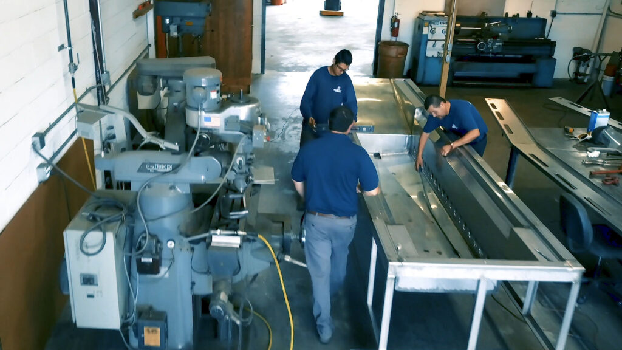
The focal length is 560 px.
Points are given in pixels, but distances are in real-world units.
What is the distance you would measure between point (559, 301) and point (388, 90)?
2.64m

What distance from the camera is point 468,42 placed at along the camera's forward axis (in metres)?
8.10

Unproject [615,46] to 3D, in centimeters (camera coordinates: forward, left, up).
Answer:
(853, -466, 197)

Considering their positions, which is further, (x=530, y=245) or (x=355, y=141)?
(x=355, y=141)

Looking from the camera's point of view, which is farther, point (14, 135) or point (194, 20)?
point (194, 20)

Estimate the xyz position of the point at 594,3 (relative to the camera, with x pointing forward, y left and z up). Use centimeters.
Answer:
(881, -450, 271)

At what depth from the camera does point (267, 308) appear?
3.30 m

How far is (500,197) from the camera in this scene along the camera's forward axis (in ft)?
10.1

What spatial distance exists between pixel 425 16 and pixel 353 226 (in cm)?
617

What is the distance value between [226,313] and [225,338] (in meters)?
0.33

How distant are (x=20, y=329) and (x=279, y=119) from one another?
14.8 ft

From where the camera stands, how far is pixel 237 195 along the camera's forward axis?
2.74 m

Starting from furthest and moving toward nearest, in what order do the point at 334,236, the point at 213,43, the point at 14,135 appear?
the point at 213,43, the point at 334,236, the point at 14,135

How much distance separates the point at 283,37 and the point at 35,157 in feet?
30.5

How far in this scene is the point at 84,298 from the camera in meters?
2.58

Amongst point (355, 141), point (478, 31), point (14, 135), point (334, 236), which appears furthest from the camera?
point (478, 31)

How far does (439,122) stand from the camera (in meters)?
3.94

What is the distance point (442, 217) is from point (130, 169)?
6.94ft

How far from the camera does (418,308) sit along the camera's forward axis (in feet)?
11.2

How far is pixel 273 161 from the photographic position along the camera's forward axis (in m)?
5.52

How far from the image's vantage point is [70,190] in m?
3.20

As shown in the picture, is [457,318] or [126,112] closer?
[126,112]

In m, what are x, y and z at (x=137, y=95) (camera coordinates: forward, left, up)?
(4.31, 1.34, 0.62)
